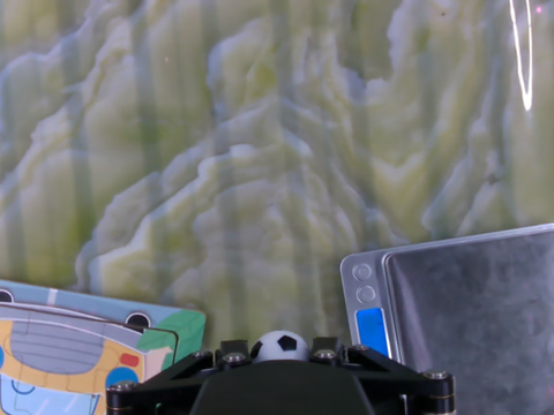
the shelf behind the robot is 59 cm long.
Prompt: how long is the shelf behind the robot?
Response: 59 cm

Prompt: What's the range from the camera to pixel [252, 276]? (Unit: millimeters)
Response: 294 mm

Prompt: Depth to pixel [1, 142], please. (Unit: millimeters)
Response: 294 mm

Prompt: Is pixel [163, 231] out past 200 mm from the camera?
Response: yes

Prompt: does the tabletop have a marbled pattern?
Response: yes, it does

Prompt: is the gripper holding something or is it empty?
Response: holding something

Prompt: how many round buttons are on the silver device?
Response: there are two round buttons on it.

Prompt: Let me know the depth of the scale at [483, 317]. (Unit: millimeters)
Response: 280 mm

